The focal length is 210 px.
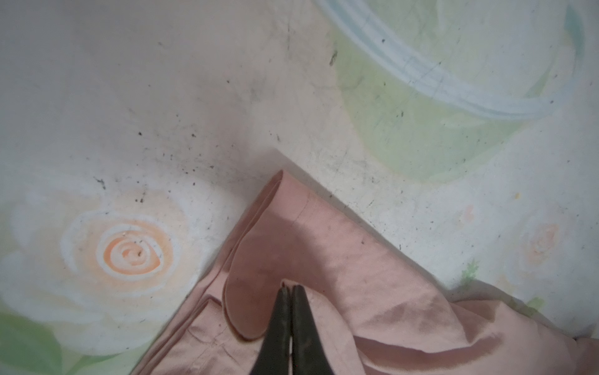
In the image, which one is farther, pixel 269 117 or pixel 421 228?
pixel 421 228

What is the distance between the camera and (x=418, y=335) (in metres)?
0.163

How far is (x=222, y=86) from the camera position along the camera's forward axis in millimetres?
108

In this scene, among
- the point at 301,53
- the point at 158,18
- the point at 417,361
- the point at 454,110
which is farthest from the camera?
the point at 417,361

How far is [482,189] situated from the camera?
0.182m

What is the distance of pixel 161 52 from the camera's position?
9.7 cm

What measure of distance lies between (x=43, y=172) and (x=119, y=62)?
58 mm

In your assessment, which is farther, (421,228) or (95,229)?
(421,228)

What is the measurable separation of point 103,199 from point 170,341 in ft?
0.293

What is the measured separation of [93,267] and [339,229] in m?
0.138

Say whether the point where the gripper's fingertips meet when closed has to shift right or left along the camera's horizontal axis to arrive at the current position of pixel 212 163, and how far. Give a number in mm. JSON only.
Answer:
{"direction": "left", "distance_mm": 43}

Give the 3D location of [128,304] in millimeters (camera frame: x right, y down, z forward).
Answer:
(-94, 66, 120)

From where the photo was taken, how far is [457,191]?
17.4 cm

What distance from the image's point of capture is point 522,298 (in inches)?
9.62

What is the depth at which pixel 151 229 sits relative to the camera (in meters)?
0.114

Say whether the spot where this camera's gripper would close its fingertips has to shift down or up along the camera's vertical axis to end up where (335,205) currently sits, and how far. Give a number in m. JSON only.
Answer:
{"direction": "up", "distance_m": 0.035}

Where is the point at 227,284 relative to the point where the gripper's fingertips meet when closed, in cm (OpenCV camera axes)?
(-3.7, 0.6, 3.0)

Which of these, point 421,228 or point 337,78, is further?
point 421,228

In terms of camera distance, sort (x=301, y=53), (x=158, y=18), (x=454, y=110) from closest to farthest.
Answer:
(x=158, y=18) < (x=301, y=53) < (x=454, y=110)

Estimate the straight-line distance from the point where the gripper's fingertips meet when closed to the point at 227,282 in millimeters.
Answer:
48

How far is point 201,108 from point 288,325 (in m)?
0.099

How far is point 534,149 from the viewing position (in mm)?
189

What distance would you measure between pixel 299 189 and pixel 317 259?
47mm

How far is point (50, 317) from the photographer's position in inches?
4.36

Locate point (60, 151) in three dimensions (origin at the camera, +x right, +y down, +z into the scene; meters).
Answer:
(-0.106, -0.012, 0.096)

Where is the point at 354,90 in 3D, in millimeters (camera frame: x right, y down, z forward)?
(38, -51, 128)

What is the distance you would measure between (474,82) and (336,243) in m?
0.148
